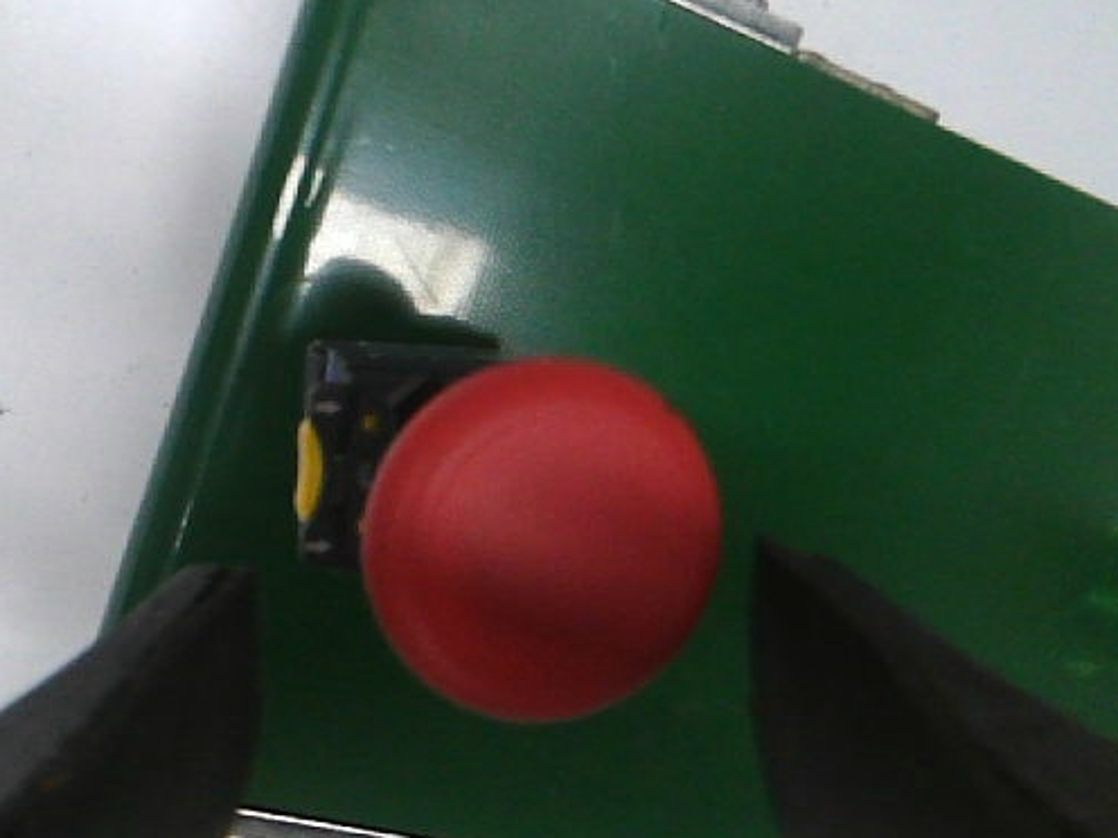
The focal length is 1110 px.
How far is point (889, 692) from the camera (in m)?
0.088
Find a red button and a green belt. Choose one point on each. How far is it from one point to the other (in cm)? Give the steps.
Red button: pixel (542, 537), depth ≈ 12.0 cm
Green belt: pixel (862, 293), depth ≈ 20.4 cm
Gap in the image plane ≈ 7.0 cm
Depth gap = 20.4 − 12.0 = 8.4 cm
Total distance = √(gap in the image plane² + depth gap²) = √(7.0² + 8.4²) = 10.9 cm
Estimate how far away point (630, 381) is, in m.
0.127
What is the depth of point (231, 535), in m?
0.182
